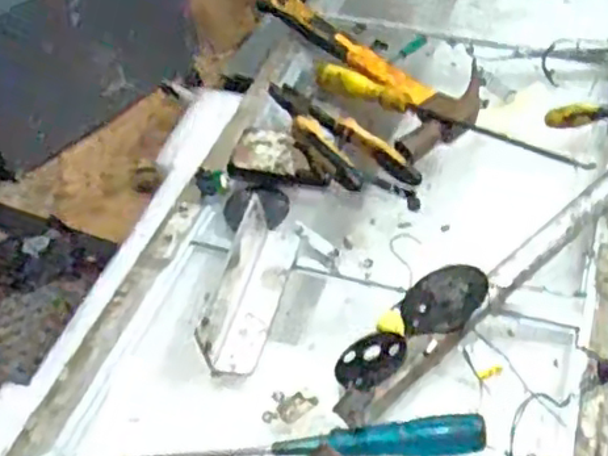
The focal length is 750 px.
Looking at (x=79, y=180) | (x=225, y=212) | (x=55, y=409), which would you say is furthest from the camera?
(x=79, y=180)

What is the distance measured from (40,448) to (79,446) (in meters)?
0.03

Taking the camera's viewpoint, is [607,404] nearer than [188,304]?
Yes

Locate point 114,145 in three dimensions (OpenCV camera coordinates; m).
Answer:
(-0.277, -0.130, 1.213)

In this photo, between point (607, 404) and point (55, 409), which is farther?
point (55, 409)

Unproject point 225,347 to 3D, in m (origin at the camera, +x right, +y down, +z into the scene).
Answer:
(-0.054, 0.088, 0.594)

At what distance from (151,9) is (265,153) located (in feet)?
2.12

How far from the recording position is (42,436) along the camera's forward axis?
0.58m

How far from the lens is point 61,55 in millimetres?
1192

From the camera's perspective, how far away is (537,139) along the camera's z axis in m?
0.70

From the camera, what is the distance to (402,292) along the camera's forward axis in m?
0.61

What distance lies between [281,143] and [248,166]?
0.04 m

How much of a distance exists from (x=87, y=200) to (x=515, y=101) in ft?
2.17

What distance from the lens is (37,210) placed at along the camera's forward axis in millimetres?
1148

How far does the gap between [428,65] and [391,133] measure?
0.11 m

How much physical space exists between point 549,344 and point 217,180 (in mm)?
332

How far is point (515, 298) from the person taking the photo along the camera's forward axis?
59.1 centimetres

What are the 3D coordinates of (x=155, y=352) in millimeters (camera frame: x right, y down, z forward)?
(-108, 94, 615)

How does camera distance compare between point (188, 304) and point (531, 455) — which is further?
point (188, 304)

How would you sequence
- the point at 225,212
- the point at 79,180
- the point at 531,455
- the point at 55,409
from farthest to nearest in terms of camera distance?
the point at 79,180
the point at 225,212
the point at 55,409
the point at 531,455

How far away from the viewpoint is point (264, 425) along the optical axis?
55.1 centimetres

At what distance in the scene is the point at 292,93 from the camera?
735 millimetres

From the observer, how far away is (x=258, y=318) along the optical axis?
0.61 meters
